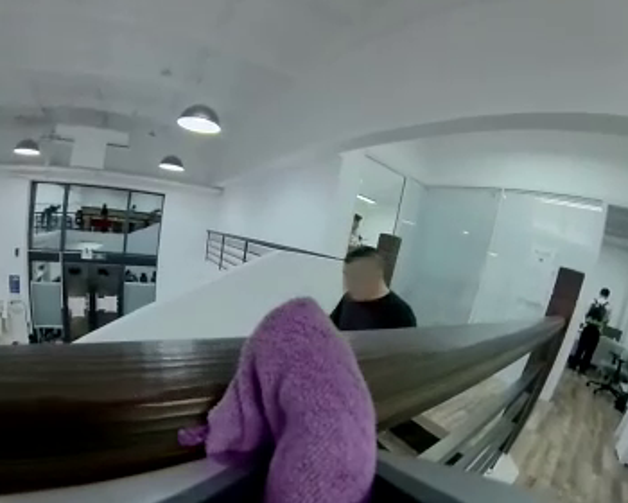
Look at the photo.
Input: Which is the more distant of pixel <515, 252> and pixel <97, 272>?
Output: Between pixel <515, 252> and pixel <97, 272>, the object deeper in the scene is pixel <97, 272>.
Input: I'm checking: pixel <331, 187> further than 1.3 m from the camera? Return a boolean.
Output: true
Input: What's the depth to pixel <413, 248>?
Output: Pixel <413, 248> has a depth from the camera of 4.05 m.
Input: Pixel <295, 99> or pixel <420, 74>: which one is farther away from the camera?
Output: Between pixel <295, 99> and pixel <420, 74>, the object deeper in the scene is pixel <295, 99>.
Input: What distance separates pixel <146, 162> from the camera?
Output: Relative to the camera, pixel <146, 162> sits at a depth of 5.79 m.
